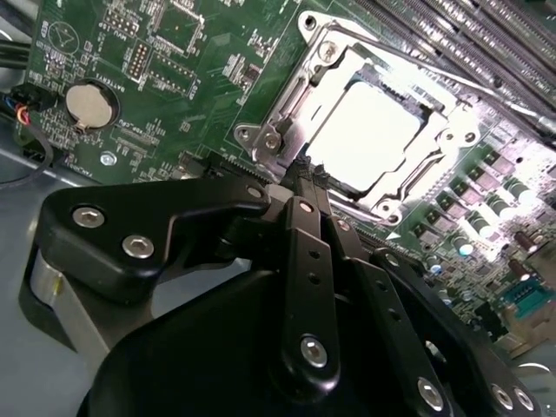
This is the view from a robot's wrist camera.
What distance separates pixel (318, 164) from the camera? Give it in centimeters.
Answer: In this image, the depth of pixel (318, 164) is roughly 16.5 centimetres.
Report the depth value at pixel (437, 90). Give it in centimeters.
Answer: In camera coordinates, pixel (437, 90) has a depth of 15.3 centimetres.
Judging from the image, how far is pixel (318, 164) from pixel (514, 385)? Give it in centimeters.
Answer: The vector from pixel (318, 164) to pixel (514, 385) has a length of 11.1 centimetres.
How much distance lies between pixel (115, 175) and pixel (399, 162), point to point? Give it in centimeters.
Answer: As the crow flies, pixel (115, 175) to pixel (399, 162) is 14.3 centimetres.
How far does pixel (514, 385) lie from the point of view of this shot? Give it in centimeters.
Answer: From the look of it, pixel (514, 385) is 8.1 centimetres from the camera.
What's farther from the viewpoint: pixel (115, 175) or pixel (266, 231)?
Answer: Of pixel (115, 175) and pixel (266, 231), the camera is farther from pixel (115, 175).
